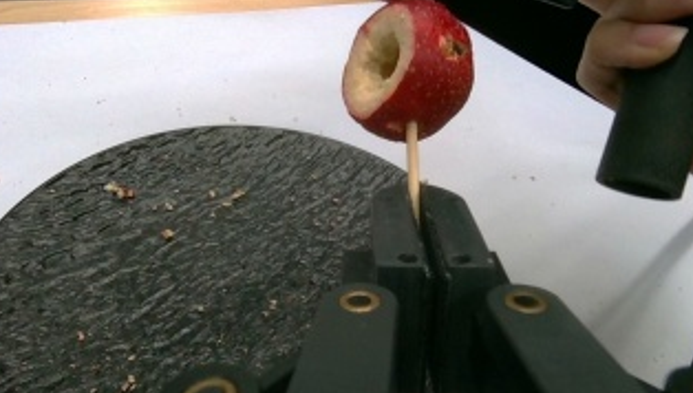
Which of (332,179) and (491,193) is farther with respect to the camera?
(491,193)

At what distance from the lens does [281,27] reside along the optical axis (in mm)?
447

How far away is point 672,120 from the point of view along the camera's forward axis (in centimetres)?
12.8

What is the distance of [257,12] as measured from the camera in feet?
1.52

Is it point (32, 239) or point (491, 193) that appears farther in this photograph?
point (491, 193)

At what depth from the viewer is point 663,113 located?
5.09 inches

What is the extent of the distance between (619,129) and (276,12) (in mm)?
400

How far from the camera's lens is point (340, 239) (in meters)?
0.24

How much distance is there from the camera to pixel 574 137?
0.40 metres

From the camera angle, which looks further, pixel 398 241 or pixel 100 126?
pixel 100 126

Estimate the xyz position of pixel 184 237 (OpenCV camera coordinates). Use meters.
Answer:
(-0.073, 0.018, 0.219)

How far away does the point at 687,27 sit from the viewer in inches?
5.05

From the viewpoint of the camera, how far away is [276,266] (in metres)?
0.22

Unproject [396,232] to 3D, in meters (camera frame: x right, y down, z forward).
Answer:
(0.009, 0.007, 0.088)

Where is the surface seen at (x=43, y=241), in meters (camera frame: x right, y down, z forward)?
(-0.119, 0.018, 0.192)

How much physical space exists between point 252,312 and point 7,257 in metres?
0.09

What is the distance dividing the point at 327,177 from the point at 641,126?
16.2 centimetres

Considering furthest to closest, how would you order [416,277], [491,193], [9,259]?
1. [491,193]
2. [9,259]
3. [416,277]

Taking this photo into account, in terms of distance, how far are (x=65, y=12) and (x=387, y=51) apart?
0.41 meters

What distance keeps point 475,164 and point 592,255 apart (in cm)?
9.7

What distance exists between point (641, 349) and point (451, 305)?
8.35 inches

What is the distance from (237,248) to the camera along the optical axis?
0.22 m

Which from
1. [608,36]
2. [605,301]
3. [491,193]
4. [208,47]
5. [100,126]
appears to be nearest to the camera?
[608,36]
